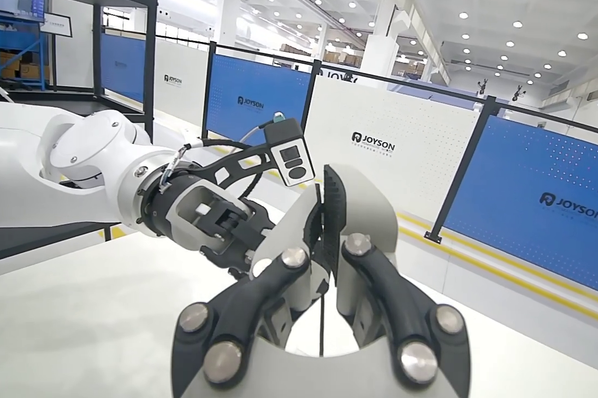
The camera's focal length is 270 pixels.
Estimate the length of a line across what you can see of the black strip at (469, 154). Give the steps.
Real size ≈ 107.5 cm
Opposite edges: (431, 240), (495, 99)
Size in the image = sqrt((495 - 431)^2 + (240 - 99)^2) = 155 px
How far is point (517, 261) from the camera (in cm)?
184.2
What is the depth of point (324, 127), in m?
2.199
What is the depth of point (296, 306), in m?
0.085
